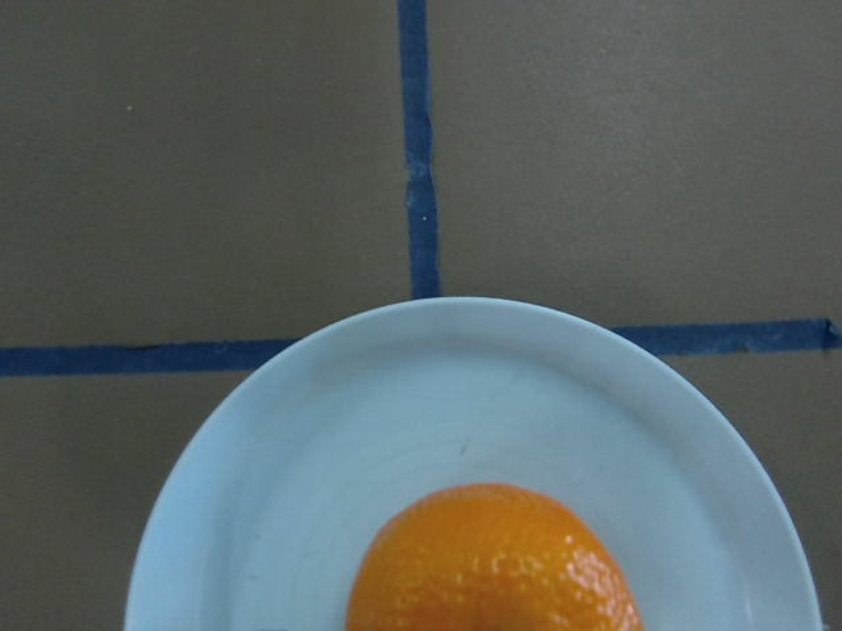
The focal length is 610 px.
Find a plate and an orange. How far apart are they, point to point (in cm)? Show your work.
Plate: at (394, 395), depth ≈ 18.9 cm
Orange: at (494, 558), depth ≈ 15.4 cm
Gap across the image ≈ 4.5 cm
Depth gap = 18.9 − 15.4 = 3.5 cm
Distance = √(gap across the image² + depth gap²) = √(4.5² + 3.5²) = 5.7 cm
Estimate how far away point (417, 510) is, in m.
0.176
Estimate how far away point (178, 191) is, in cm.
21.3
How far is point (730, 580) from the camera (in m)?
0.174
